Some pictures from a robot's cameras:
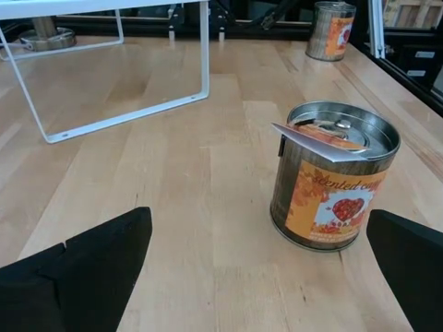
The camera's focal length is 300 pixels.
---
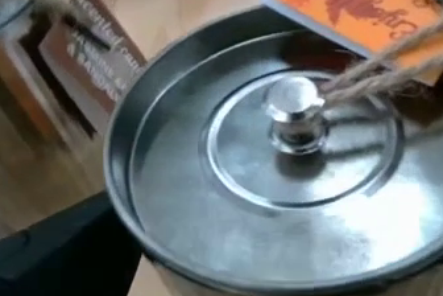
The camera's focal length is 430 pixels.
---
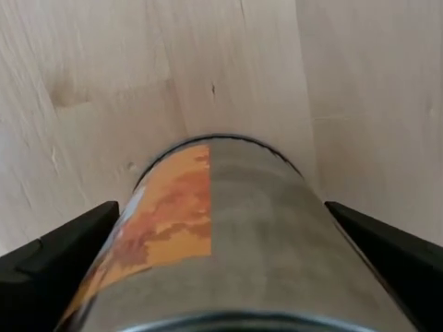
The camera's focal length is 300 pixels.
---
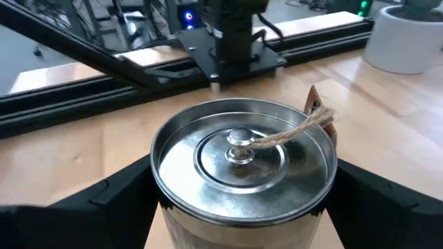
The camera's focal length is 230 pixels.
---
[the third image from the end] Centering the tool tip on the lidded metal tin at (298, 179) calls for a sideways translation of 0.005 meters left.
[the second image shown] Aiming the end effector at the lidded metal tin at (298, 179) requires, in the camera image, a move up.
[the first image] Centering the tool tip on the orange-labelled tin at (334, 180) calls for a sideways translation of 0.054 meters right.
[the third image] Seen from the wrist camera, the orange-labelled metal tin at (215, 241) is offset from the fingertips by 0.006 meters left.
